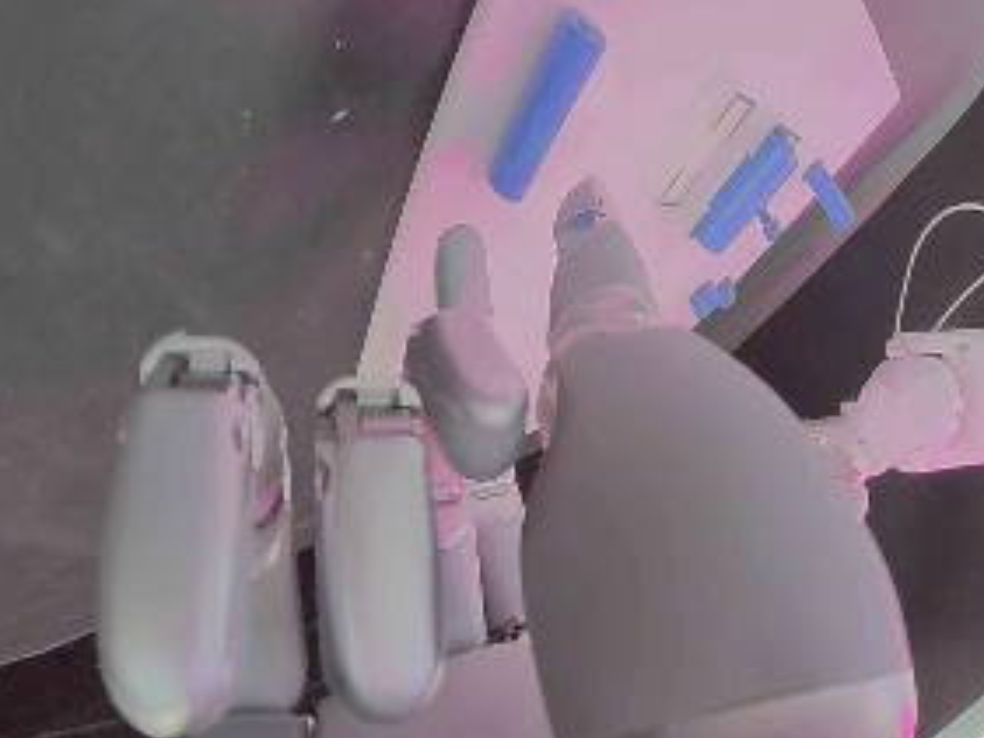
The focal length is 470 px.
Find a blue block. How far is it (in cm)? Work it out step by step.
Pixel: (576, 47)
Opposite edges: (501, 196), (588, 21)
Span in the image = sqrt((588 - 501)^2 + (196 - 21)^2) = 195 px
Real span: about 5.0 cm
Distance = focal length * real span / span in the image = 470 * 5.0 / 195 = 12.1 cm
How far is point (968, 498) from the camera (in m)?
0.712
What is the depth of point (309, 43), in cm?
9.1
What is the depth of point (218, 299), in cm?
12.7
